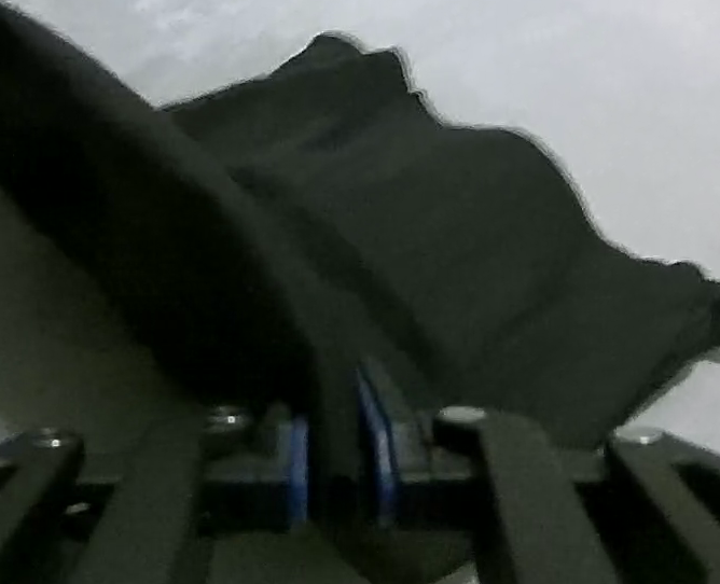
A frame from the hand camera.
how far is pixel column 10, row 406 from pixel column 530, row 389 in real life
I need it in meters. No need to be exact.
They're about 0.18 m apart.
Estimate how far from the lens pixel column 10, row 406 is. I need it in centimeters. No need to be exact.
It's roughly 22 cm from the lens.
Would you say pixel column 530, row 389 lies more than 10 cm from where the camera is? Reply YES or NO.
YES
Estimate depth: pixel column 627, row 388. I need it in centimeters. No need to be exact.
I'd estimate 30 cm.
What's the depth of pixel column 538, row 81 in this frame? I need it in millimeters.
That's 549 mm.
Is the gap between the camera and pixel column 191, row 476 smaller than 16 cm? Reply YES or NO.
YES
